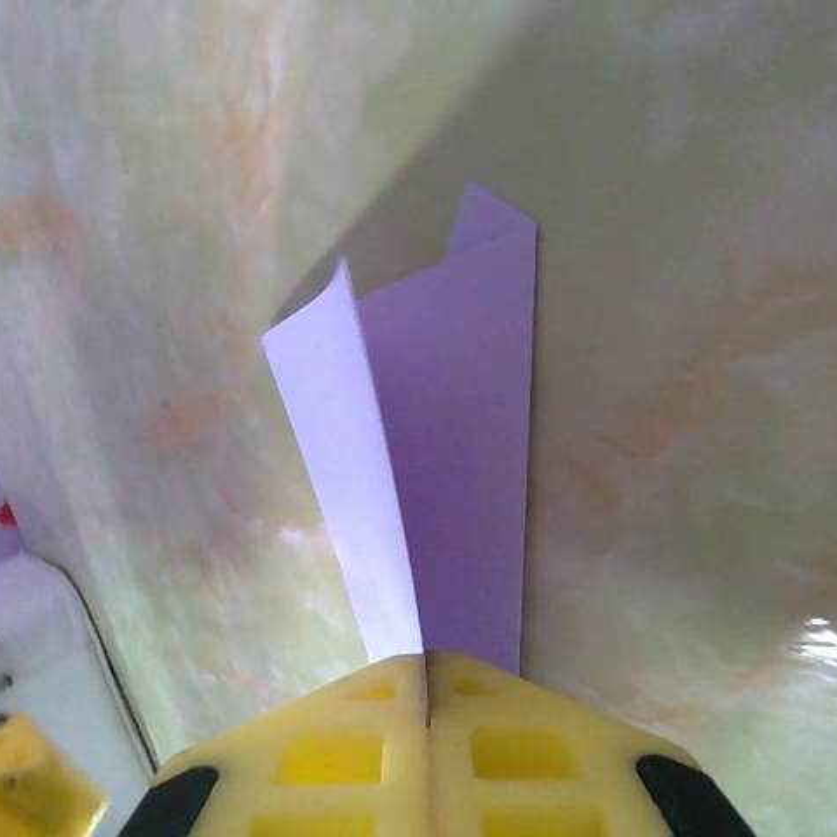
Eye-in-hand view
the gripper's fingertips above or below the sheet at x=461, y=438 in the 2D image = below
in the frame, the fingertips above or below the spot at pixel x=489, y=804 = above
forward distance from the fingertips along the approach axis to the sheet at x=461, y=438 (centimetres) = 4.8
